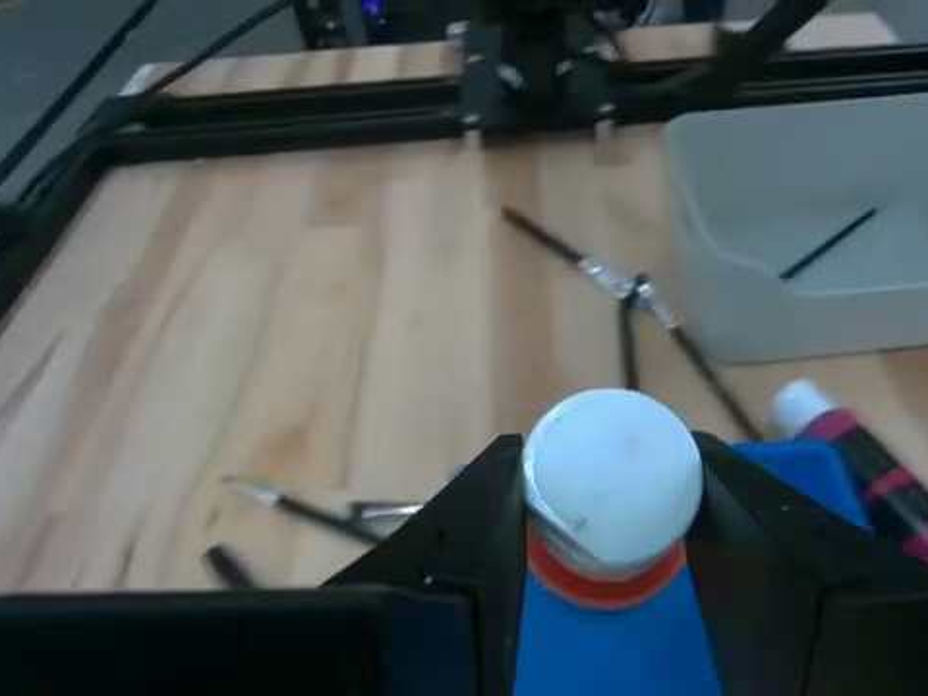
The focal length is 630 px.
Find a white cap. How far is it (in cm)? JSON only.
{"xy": [609, 455], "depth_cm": 9.1}
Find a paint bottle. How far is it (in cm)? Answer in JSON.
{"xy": [915, 521], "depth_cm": 25.7}
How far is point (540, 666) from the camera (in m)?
0.251
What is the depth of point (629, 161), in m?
0.492
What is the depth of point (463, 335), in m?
0.379
